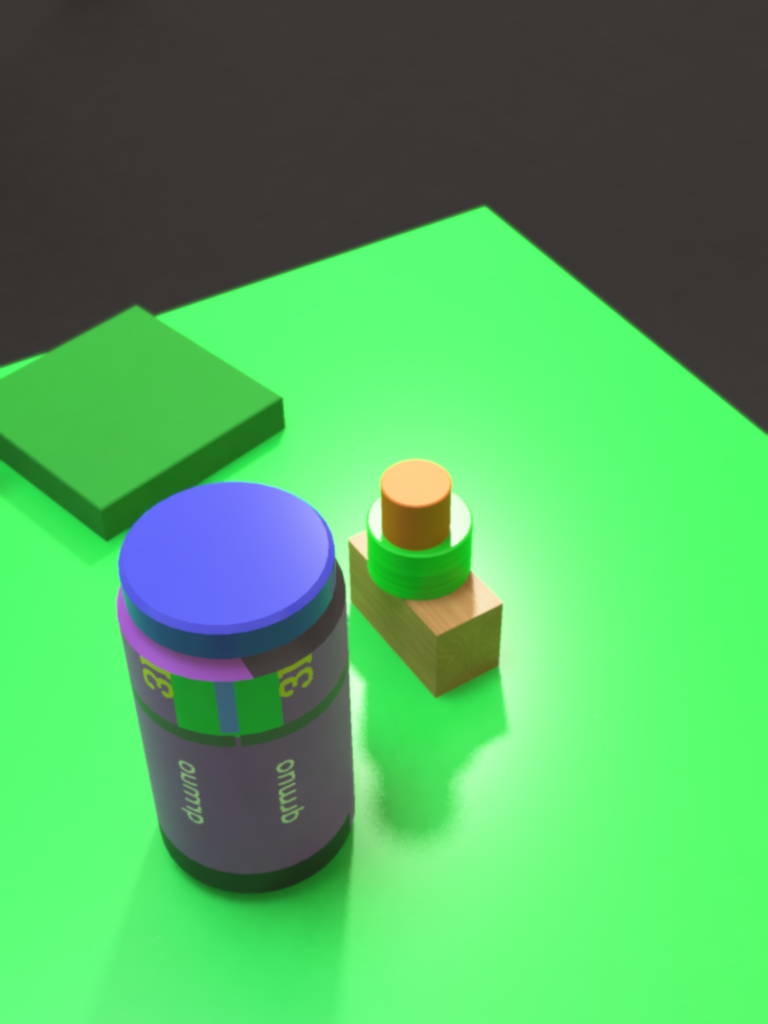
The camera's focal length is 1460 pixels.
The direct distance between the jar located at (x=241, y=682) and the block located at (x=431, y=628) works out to 5.6 in.
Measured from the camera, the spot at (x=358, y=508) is 26.8 in away.
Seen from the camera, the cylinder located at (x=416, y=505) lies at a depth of 21.7 in.
